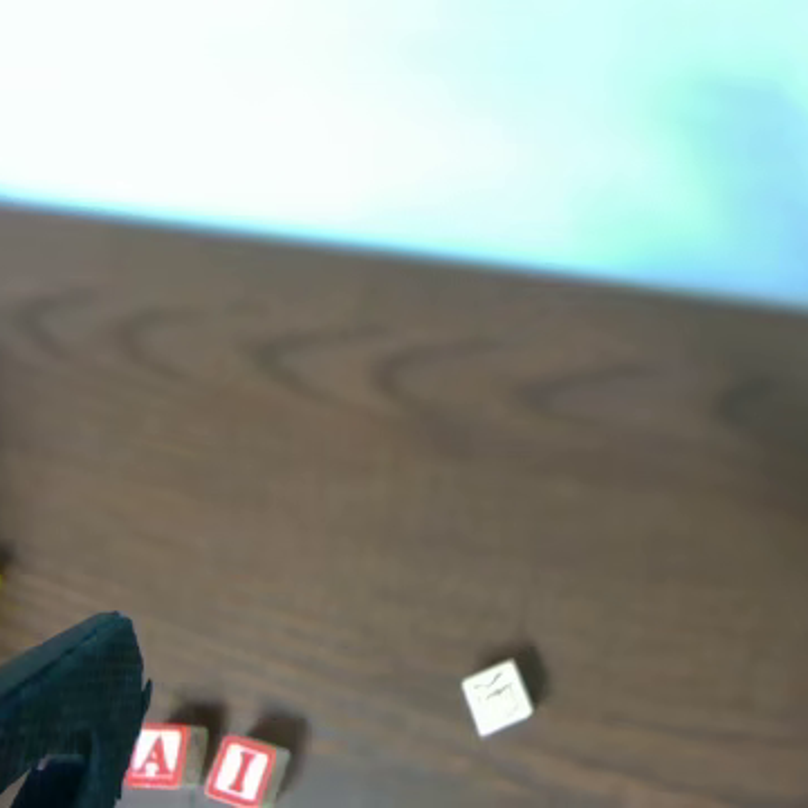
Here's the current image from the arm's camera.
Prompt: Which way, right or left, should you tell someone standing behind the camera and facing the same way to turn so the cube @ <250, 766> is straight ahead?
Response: left

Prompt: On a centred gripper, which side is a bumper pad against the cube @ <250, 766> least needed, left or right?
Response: right

